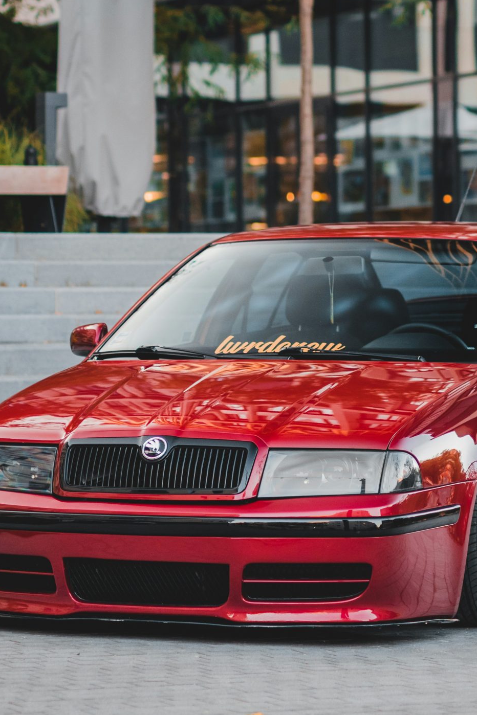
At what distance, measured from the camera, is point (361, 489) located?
6.17 metres

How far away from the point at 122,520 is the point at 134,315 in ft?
5.67

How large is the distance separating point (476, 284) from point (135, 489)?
1834mm

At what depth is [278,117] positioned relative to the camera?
30.6m

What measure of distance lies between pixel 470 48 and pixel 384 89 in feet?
6.79

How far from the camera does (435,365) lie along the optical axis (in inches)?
274

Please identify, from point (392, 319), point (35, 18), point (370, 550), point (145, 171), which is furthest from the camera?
point (35, 18)

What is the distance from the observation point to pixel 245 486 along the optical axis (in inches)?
245

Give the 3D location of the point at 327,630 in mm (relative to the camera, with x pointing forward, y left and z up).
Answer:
(6739, -325, -998)

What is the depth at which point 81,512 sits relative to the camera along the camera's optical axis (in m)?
6.41

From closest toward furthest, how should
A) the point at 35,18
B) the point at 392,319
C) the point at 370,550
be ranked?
the point at 370,550, the point at 392,319, the point at 35,18

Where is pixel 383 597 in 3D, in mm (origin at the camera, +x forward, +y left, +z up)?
(6240, -491, -815)

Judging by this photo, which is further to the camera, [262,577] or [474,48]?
[474,48]

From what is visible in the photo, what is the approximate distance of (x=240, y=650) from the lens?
637 centimetres

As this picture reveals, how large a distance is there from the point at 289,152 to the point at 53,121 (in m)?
14.7

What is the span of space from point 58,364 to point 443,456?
239 inches

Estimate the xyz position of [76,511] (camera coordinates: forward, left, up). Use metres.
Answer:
(6.41, 0.56, -0.53)

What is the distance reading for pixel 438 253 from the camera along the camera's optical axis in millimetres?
7583

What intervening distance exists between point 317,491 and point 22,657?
1.16 metres

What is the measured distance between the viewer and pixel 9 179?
14.9 metres

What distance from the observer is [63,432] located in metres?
6.59

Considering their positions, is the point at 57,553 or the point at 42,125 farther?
the point at 42,125

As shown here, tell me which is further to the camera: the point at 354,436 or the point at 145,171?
the point at 145,171
